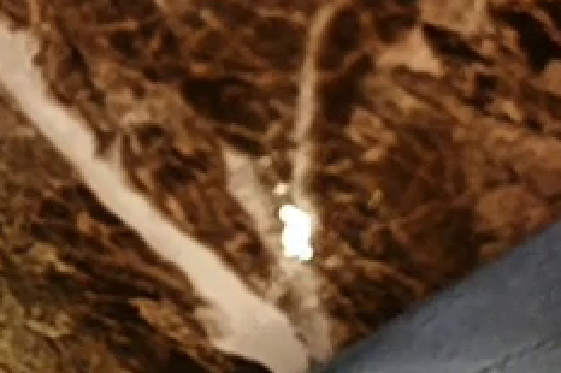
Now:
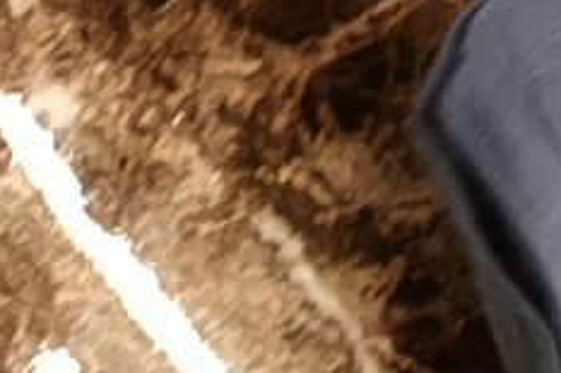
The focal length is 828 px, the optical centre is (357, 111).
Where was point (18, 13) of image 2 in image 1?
out of view
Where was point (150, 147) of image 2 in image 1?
out of view
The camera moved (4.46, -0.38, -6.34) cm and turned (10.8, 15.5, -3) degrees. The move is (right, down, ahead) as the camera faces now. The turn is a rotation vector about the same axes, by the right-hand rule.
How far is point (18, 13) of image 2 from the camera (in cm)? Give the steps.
In image 1: out of view, so can't triangulate
Depth by eye ≈ 12.7 cm
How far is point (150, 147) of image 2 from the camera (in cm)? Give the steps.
In image 1: out of view, so can't triangulate
Depth by eye ≈ 13.7 cm
